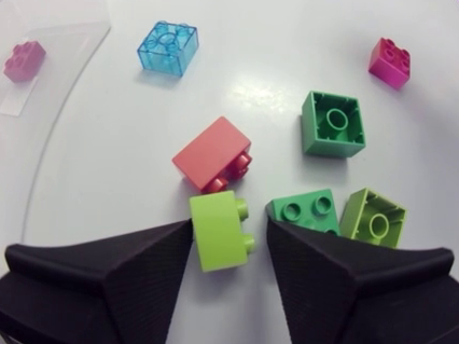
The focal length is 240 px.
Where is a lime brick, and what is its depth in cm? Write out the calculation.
Location: (221, 233)
Endpoints: (214, 193), (229, 267)
Span in pixels = √((229 - 214)² + (267 - 193)²) = 76 px
Physical span ≈ 3.1 cm
Distance = focal length · physical span / span in pixels = 240 · 3.1 / 76 = 9.8 cm
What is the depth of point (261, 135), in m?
0.14
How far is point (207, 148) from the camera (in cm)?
10.7
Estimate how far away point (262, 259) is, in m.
0.12
